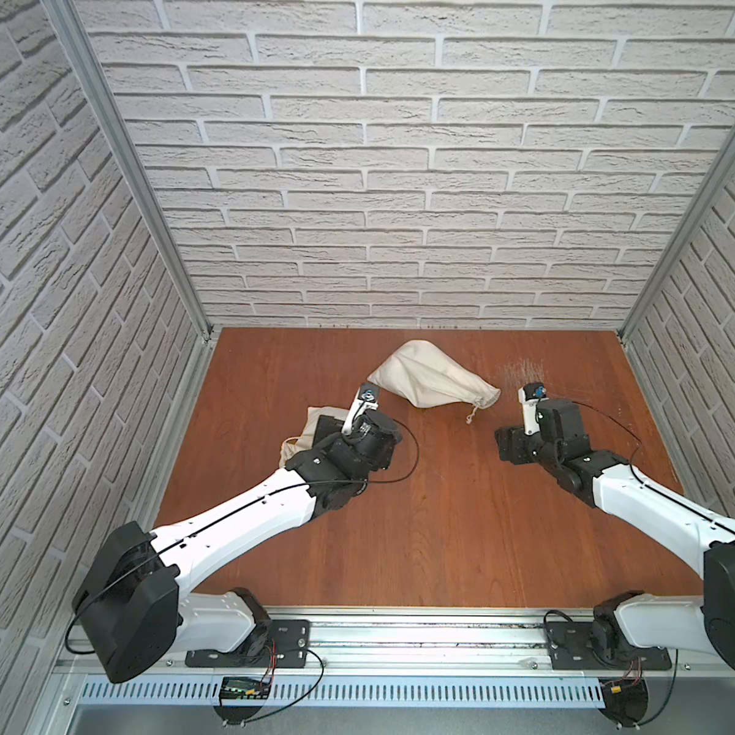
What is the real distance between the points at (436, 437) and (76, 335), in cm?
72.5
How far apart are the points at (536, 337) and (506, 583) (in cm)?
66.1
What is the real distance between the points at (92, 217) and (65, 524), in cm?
54.0
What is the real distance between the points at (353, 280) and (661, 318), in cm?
79.0
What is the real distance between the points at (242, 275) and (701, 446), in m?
1.148
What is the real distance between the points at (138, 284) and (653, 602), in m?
1.088
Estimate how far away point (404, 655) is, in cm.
76.0
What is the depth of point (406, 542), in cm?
87.1
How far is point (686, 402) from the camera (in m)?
1.021
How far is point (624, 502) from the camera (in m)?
0.575
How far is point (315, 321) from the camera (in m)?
1.249
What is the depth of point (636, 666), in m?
0.732
